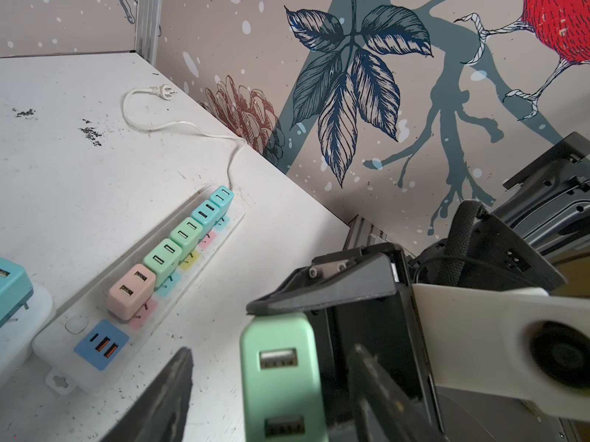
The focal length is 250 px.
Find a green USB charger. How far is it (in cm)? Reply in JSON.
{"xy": [284, 416], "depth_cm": 7.7}
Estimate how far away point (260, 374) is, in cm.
8.0
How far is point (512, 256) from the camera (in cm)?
16.8
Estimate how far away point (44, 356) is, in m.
0.224
